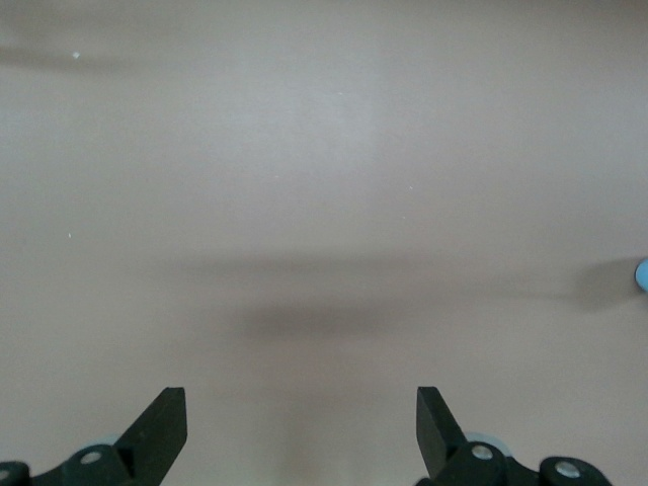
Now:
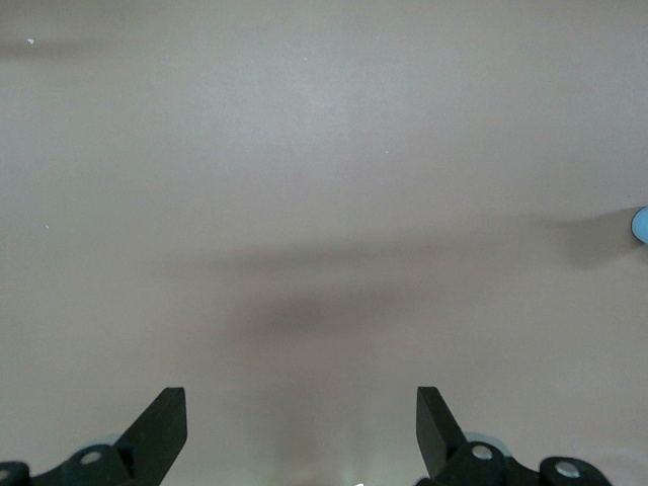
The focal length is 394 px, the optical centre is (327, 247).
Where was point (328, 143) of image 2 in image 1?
[355, 174]
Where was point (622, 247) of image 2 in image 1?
[624, 294]
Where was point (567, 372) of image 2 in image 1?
[566, 410]
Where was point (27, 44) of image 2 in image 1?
[71, 57]
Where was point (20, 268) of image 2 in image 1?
[37, 274]
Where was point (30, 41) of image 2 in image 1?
[76, 55]
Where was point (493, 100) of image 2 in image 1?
[514, 147]
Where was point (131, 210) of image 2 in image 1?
[155, 224]
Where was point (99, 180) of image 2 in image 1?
[127, 193]
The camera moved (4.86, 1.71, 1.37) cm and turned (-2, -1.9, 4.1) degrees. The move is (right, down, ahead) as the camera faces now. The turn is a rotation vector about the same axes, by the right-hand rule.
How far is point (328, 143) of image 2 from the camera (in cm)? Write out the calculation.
Same point in image 1: (355, 174)
Lens distortion: small
Corrected for the turn = (355, 174) rotated by (2, 1.9, -4.1) degrees = (363, 157)
Disparity in x = 363 - 328 = 35 px
Pixels from centre = 363 - 327 = 36 px
Depth = (focal length * move right - pixels from centre * move ahead) / disparity = (394 * 4.86 - 36 * 1.37) / 35 = (1914.84 - 49.32) / 35 = 1865.52 / 35 = 53.3 cm
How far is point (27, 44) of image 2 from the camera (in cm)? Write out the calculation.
Same point in image 1: (71, 57)
Lens distortion: small
Corrected for the turn = (71, 57) rotated by (2, 1.9, -4.1) degrees = (72, 62)
Disparity in x = 72 - 27 = 45 px
Pixels from centre = 72 - 327 = -255 px
Depth = (focal length * move right - pixels from centre * move ahead) / disparity = (394 * 4.86 - (-255) * 1.37) / 45 = (1914.84 - (-349.35)) / 45 = 2264.19 / 45 = 50.3 cm
